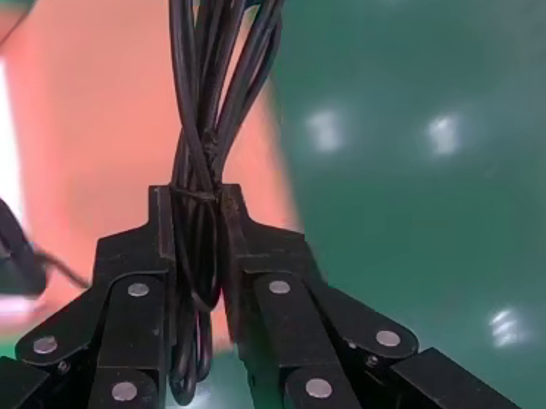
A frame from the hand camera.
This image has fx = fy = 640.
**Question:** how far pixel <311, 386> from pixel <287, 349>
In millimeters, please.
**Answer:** Roughly 9 millimeters in a straight line.

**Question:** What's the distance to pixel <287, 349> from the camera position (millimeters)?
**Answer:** That's 98 millimeters.

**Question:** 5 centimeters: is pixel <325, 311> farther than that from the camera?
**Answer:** yes

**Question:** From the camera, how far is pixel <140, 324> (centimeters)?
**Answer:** Its depth is about 10.1 centimeters.

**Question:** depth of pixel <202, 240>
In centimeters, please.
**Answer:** Its depth is about 14.8 centimeters.

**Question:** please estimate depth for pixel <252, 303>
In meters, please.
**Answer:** 0.115 meters from the camera.

